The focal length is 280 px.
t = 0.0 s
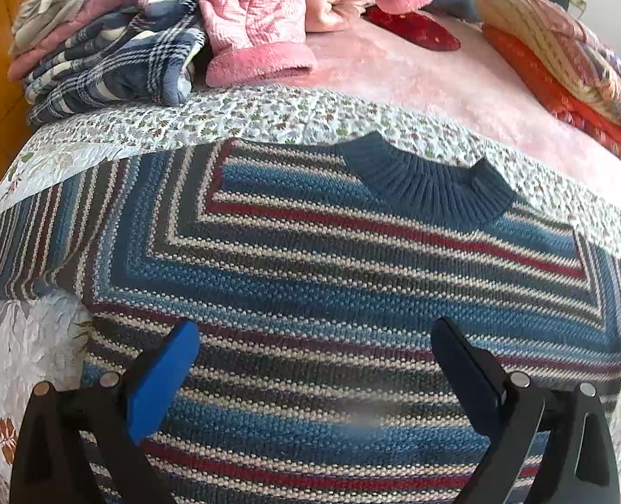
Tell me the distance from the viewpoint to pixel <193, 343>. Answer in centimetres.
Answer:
10.5cm or so.
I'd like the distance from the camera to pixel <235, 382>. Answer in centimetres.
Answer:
Pixel <235, 382> sits about 16.6cm away.
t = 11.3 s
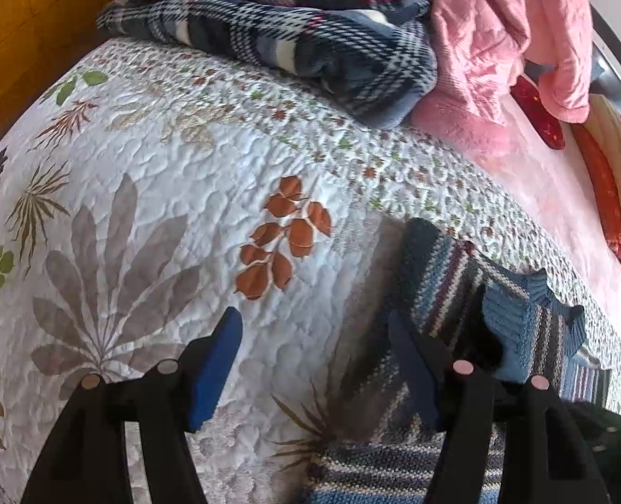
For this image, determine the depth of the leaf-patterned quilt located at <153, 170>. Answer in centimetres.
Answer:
About 19.8cm.
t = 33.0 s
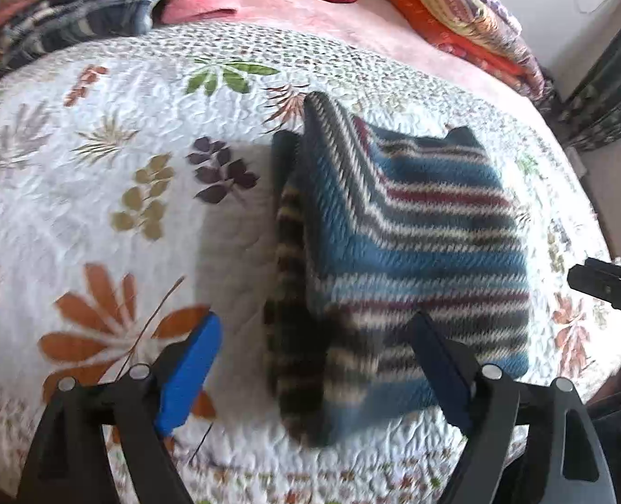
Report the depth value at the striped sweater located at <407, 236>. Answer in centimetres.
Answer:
Close to 21.4cm.
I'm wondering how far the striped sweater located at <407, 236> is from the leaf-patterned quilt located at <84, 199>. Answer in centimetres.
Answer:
I get 29.9cm.
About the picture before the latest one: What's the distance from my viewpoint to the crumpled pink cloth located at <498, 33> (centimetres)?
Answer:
I'd estimate 21.0cm.
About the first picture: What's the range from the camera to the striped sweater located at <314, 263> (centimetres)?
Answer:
21.1cm or so.
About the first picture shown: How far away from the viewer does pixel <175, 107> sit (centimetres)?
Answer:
It's 31.2cm away.
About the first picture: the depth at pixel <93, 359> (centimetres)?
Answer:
That's 15.9cm.
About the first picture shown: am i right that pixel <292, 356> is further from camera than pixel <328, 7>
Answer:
no
